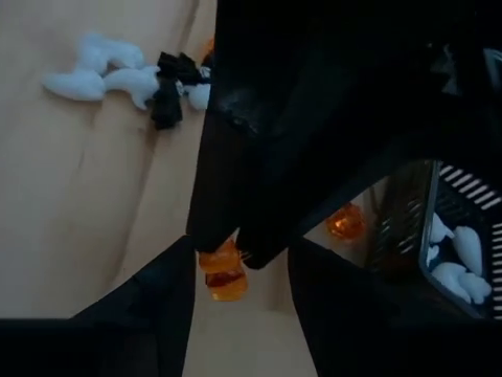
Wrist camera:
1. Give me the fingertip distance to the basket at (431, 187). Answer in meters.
0.107 m
